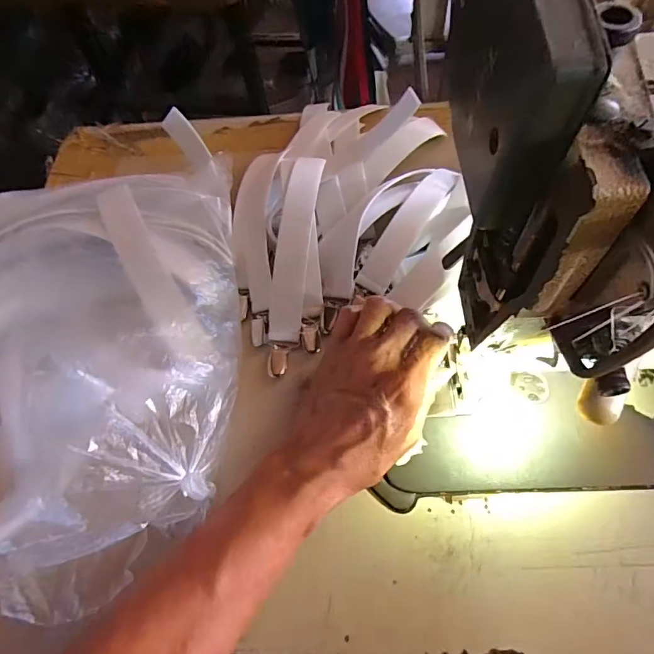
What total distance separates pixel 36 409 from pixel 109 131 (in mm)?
339

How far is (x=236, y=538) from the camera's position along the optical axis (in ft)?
0.803

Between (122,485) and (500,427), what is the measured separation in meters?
0.246

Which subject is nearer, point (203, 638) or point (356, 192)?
point (203, 638)

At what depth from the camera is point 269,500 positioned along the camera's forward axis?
10.09 inches

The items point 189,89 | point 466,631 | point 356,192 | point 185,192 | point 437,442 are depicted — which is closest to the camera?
point 466,631

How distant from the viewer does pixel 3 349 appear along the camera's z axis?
0.316 m

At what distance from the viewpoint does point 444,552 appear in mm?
279

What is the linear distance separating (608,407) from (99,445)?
0.858 feet

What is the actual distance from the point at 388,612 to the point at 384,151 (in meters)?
0.355

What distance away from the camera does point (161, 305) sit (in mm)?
306

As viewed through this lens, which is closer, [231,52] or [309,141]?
[309,141]

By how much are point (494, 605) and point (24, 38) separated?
1.557 m

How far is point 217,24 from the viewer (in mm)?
1435

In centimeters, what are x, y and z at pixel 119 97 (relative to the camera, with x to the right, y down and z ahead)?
(-62.0, -68.6, 134.0)

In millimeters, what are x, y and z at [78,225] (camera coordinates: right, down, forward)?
(-179, -73, 322)

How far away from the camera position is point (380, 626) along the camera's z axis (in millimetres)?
264

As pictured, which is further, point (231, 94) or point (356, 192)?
point (231, 94)

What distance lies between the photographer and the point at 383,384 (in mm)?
263

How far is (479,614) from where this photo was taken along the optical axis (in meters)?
0.263

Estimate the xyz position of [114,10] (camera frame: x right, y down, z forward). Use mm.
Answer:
(-611, -912, 1291)

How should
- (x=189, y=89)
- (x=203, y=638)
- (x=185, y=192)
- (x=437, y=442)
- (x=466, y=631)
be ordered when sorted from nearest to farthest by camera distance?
1. (x=203, y=638)
2. (x=466, y=631)
3. (x=437, y=442)
4. (x=185, y=192)
5. (x=189, y=89)

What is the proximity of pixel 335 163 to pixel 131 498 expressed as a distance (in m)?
0.309
